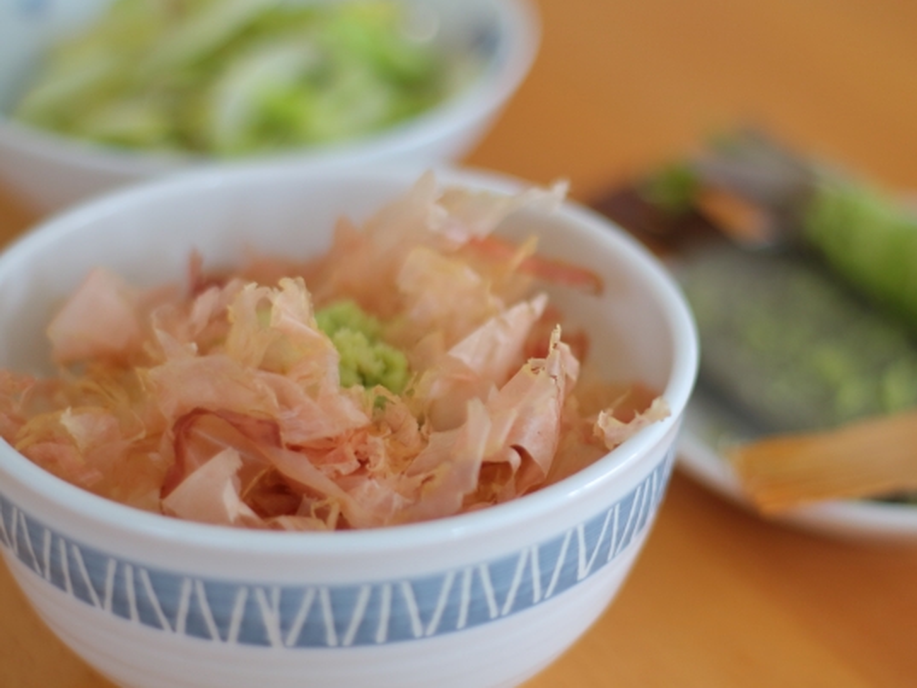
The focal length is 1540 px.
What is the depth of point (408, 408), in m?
0.243
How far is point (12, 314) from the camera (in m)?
0.252
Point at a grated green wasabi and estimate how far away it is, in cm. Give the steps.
Position in the image: (362, 349)
Edges: (327, 306), (400, 391)
Apparent size = √((400 − 327)² + (391 − 306)²) = 112 px
Actual size ≈ 1.8 cm
Depth = focal length × actual size ÷ apparent size = 1540 × 1.8 ÷ 112 = 24.8 cm
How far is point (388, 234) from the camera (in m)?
0.262
